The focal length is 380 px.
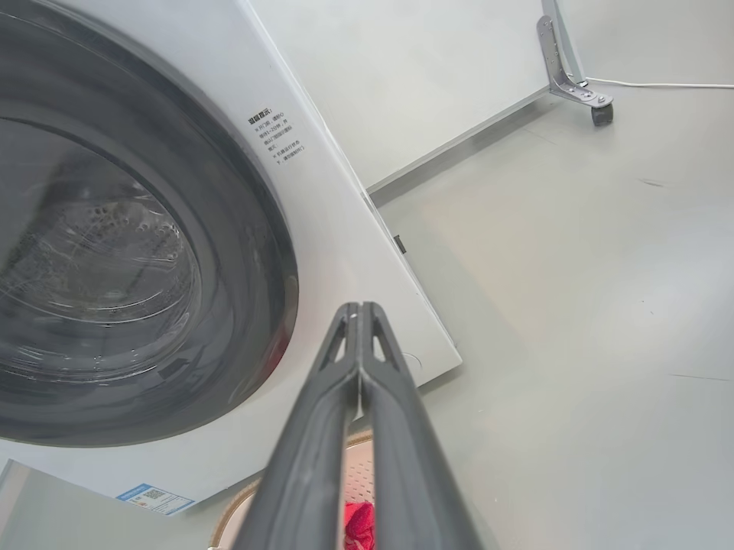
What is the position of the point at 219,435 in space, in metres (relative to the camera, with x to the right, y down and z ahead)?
(-0.214, 0.232, 0.536)

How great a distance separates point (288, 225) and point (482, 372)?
1.244ft

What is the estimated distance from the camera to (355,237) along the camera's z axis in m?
0.423

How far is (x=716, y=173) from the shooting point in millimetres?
624

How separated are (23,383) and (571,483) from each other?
25.69 inches

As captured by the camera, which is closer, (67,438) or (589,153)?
(67,438)

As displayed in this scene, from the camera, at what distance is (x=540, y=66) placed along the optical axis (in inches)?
37.12

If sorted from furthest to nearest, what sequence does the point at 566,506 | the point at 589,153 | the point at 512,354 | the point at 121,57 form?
the point at 589,153, the point at 512,354, the point at 566,506, the point at 121,57

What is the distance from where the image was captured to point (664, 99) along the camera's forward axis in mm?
837

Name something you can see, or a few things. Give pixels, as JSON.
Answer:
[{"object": "basket", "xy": [358, 471]}]

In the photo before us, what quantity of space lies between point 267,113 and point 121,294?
0.894 ft

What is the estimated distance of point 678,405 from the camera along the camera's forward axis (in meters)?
0.415

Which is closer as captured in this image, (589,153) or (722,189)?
(722,189)

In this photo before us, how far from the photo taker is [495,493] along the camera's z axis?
0.447 meters

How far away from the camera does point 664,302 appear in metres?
0.514

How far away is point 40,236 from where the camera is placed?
0.391 meters

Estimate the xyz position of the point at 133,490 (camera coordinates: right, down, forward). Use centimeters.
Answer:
(-36.8, 33.9, 57.0)

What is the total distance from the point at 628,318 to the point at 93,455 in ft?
2.559
